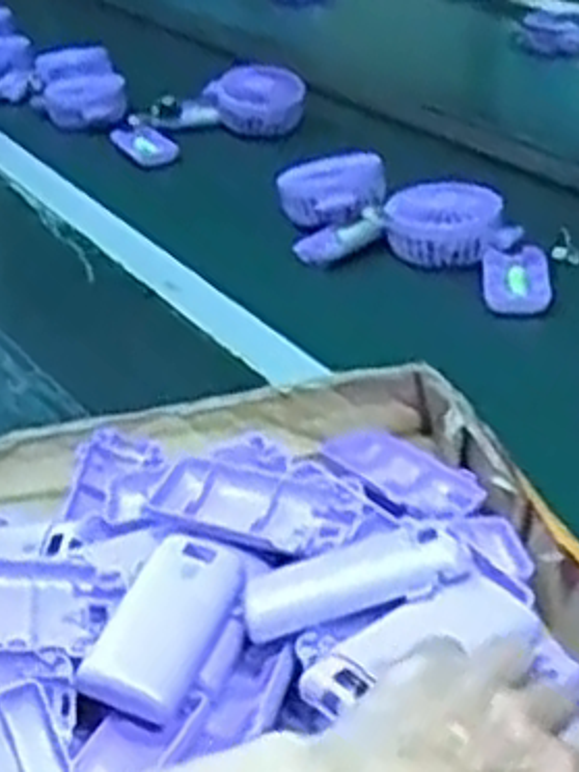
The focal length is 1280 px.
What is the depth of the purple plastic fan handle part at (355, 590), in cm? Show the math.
Opposite edges: (243, 614), (458, 543)
Actual span: about 9.3 cm
Span in pixels = sqrt((458 - 243)^2 + (614 - 543)^2) = 226 px
Depth = focal length * actual span / span in pixels = 1280 * 9.3 / 226 = 52.7 cm
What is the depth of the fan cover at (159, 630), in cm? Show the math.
Opposite edges: (209, 540), (117, 711)
Actual span: about 8.2 cm
Span in pixels = sqrt((209 - 117)^2 + (711 - 540)^2) = 194 px
Depth = focal length * actual span / span in pixels = 1280 * 8.2 / 194 = 54.1 cm
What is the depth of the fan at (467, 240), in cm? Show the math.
Opposite edges: (386, 201), (553, 298)
Actual span: about 15.1 cm
Span in pixels = sqrt((553 - 386)^2 + (298 - 201)^2) = 193 px
Depth = focal length * actual span / span in pixels = 1280 * 15.1 / 193 = 100.1 cm
